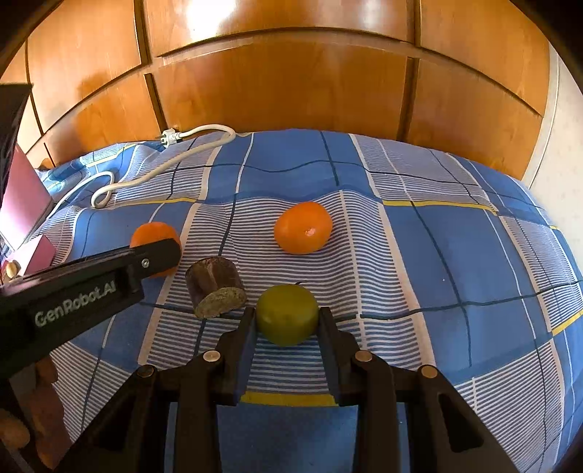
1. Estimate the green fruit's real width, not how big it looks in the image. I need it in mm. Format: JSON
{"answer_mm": 31}
